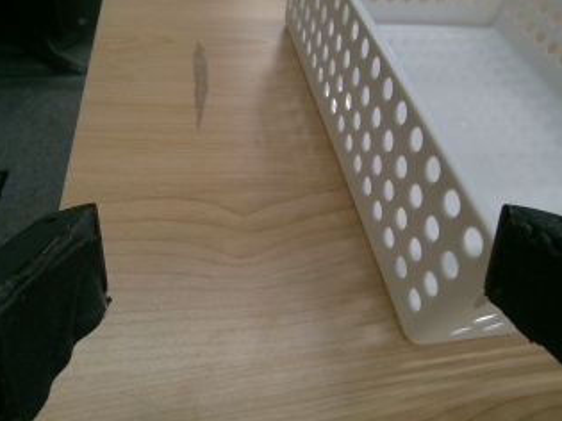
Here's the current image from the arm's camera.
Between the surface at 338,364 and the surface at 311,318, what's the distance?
2.2 centimetres

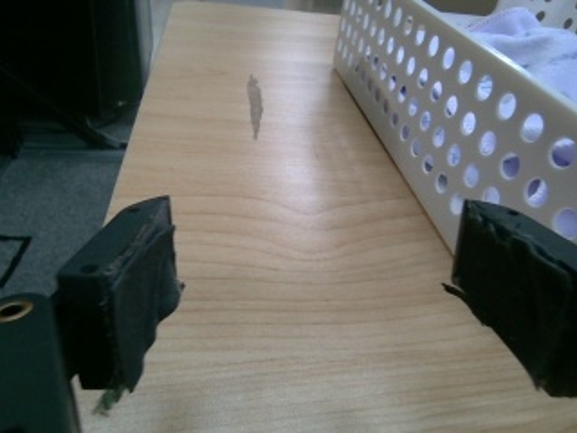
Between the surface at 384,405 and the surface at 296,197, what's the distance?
10.3 centimetres

